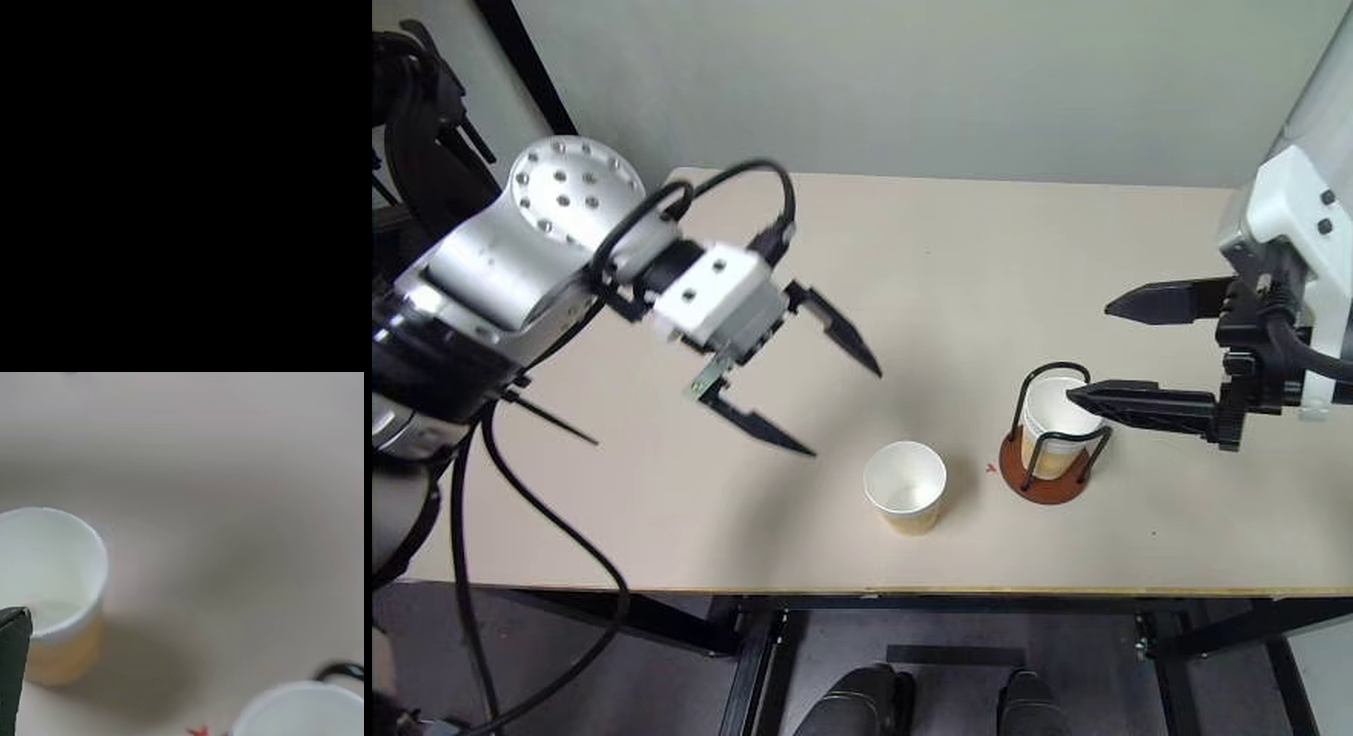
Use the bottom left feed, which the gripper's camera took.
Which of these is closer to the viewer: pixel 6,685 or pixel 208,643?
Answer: pixel 6,685
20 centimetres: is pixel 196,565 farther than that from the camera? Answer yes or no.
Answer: yes
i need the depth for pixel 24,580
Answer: 33.0 centimetres
